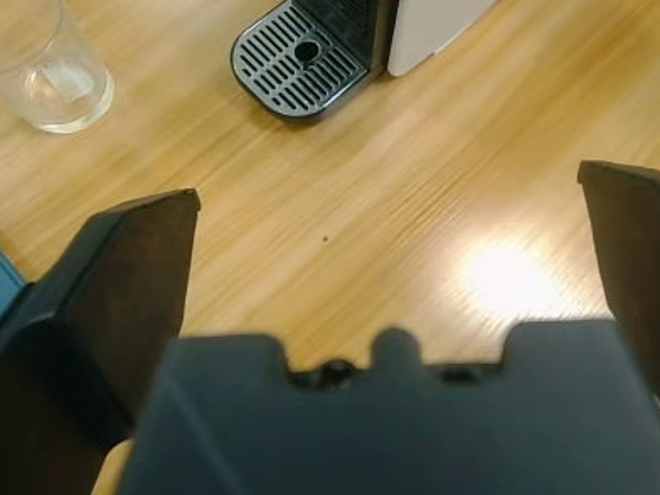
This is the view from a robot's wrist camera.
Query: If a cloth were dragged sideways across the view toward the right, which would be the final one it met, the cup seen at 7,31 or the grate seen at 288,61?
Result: The grate.
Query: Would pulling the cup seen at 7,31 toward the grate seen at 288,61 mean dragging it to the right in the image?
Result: Yes.
